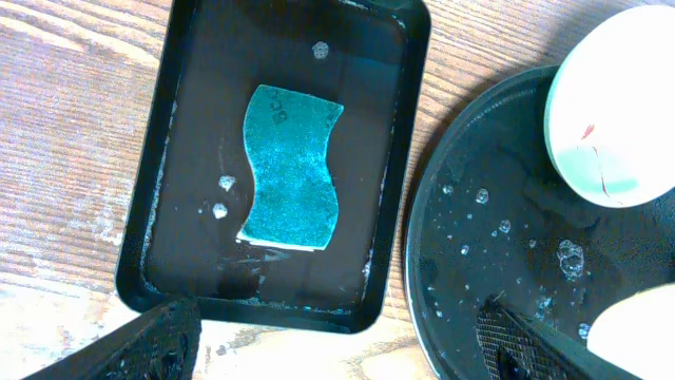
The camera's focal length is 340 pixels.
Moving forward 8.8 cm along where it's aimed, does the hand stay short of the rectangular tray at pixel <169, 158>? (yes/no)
yes

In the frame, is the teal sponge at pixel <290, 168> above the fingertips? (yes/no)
yes

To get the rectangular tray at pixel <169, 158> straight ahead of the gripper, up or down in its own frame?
down

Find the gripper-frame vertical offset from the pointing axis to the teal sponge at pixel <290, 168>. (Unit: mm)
down: 34 mm

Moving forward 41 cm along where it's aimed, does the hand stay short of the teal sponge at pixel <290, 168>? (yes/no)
no

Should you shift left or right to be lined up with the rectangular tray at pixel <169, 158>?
left

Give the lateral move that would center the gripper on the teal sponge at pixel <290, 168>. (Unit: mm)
left: 40 mm

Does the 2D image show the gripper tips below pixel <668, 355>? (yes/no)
no

